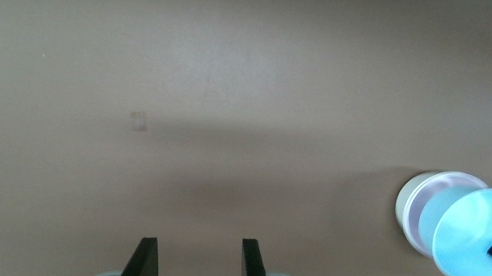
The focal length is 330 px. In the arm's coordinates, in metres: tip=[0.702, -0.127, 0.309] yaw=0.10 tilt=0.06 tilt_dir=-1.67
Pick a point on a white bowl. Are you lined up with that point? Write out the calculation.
White bowl: at (406, 205)
Going straight down, the gripper lands at: (215, 142)
Error right in the picture ≈ 0.258 m
Error up in the picture ≈ -0.084 m
Picture right, in the arm's axes = (cos(yaw), sin(yaw)) = (cos(0.10), sin(0.10)) = (0.995, 0.100)
Picture up, in the arm's axes = (-sin(yaw), cos(yaw)) = (-0.100, 0.995)
Move = error right × picture right + error up × picture up = 0.258 × (0.995, 0.100) + (-0.084) × (-0.100, 0.995) = (0.265, -0.058) m
Target = tip + move = (0.702, -0.127) + (0.265, -0.058) = (0.967, -0.185) m
Length of the move = √(0.265² + (-0.058)²) = 0.271 m
Lined up (within 0.02 m)? 0.271 ≥ 0.02, so no
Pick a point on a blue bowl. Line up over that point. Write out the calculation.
Blue bowl: at (461, 236)
Going straight down, the gripper lands at: (215, 142)
Error right in the picture ≈ 0.290 m
Error up in the picture ≈ -0.099 m
Picture right, in the arm's axes = (cos(yaw), sin(yaw)) = (cos(0.10), sin(0.10)) = (0.995, 0.100)
Picture up, in the arm's axes = (-sin(yaw), cos(yaw)) = (-0.100, 0.995)
Move = error right × picture right + error up × picture up = 0.290 × (0.995, 0.100) + (-0.099) × (-0.100, 0.995) = (0.298, -0.070) m
Target = tip + move = (0.702, -0.127) + (0.298, -0.070) = (1.000, -0.197) m
Length of the move = √(0.298² + (-0.070)²) = 0.306 m
Lined up before the move (within 0.02 m)? 0.306 ≥ 0.02, so no
